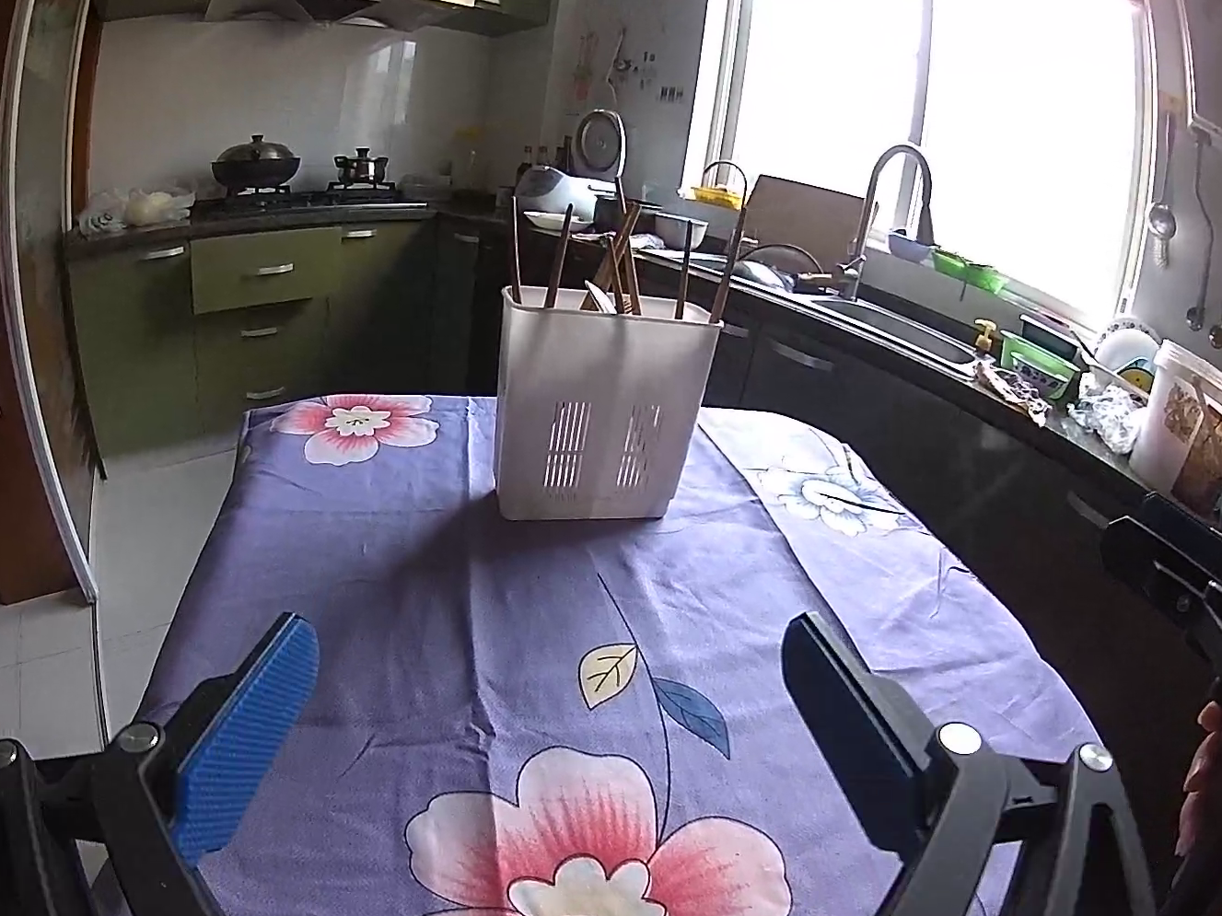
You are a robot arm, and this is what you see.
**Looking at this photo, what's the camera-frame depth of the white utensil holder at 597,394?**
Close to 36.7 centimetres.

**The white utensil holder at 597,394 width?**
About 13.8 centimetres, judging by the image.

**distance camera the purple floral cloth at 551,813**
The purple floral cloth at 551,813 sits about 21.6 centimetres away.

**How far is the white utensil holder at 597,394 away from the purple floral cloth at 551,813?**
approx 25.2 centimetres

